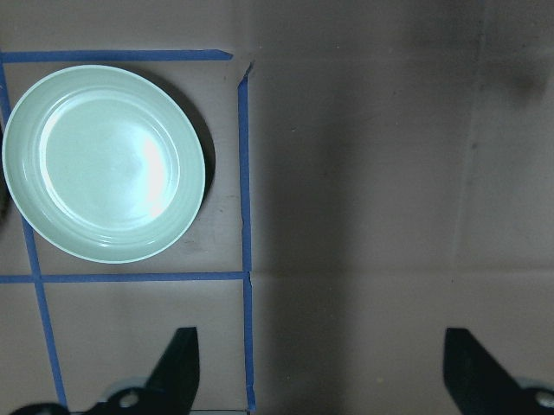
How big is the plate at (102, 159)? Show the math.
True size ≈ 20.0 cm
Edges: (29, 90), (177, 239)
Size in pixels = sqrt((177 - 29)^2 + (239 - 90)^2) = 210 px
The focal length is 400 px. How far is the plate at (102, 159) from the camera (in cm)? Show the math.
Distance from the camera = focal length * true size / size in pixels = 400 * 20.0 / 210 = 38.1 cm
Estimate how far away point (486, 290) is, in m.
0.477
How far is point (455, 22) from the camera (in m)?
0.398
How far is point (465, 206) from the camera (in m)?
0.447
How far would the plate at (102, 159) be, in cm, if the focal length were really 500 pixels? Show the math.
Distance from the camera = focal length * true size / size in pixels = 500 * 20.0 / 210 = 47.6 cm
